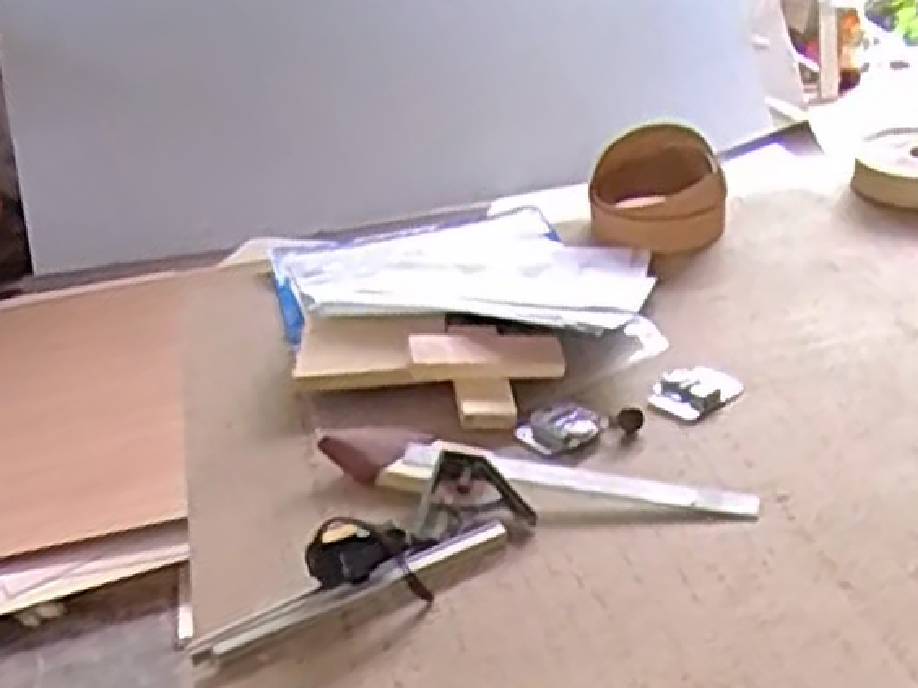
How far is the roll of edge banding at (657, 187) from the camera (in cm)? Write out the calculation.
Edges: (587, 187), (727, 187)
Real size ≈ 17.8 cm
Size in the image = 727 - 587 = 140 px
Focal length ≈ 1210 px
Depth = focal length · real size / size in the image = 1210 · 17.8 / 140 = 153.8 cm
